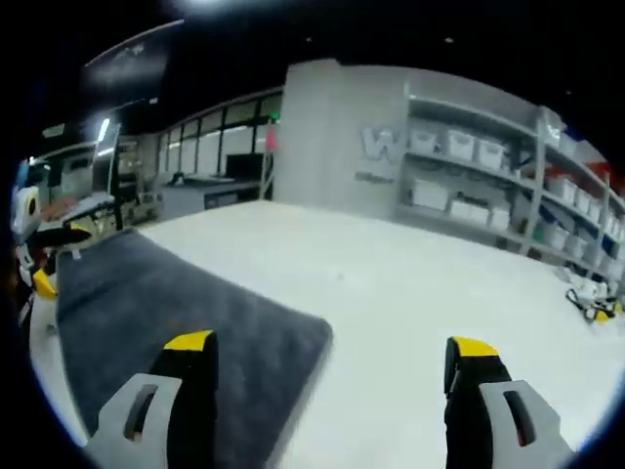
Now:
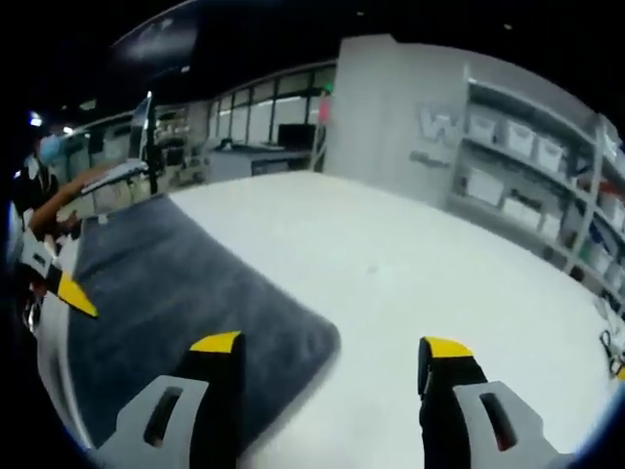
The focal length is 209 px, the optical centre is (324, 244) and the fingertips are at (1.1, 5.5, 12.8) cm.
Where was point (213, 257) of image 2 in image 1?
[203, 281]
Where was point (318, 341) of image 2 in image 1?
[314, 334]
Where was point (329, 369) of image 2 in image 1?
[328, 354]
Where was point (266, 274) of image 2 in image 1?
[252, 289]
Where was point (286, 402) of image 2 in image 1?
[297, 393]
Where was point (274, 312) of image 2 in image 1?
[271, 318]
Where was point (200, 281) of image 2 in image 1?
[196, 303]
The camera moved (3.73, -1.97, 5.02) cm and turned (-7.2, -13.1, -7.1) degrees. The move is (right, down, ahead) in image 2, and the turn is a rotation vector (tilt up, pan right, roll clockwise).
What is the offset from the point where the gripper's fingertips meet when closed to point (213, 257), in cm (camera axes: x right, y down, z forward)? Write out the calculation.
Same point in image 1: (203, 281)
Lens distortion: too large to triangulate
Depth by eye: about 29.4 cm
Right of the camera: about -17.5 cm
Down from the camera: about 2.0 cm
Offset = (right, down, depth) - fingertips = (-17.5, 2.0, 29.4) - (1.1, 5.5, 12.8) = (-18.6, -3.5, 16.6) cm
If I closed now, would that point be between the fingertips? no
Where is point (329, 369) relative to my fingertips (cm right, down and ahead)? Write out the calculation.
Same point in image 1: (328, 354)
Lens distortion: too large to triangulate
Depth by eye: about 17.0 cm
Right of the camera: about 0.4 cm
Down from the camera: about 11.7 cm
Offset = (right, down, depth) - fingertips = (0.4, 11.7, 17.0) - (1.1, 5.5, 12.8) = (-0.7, 6.2, 4.2) cm
If I closed now, would that point be between the fingertips? no
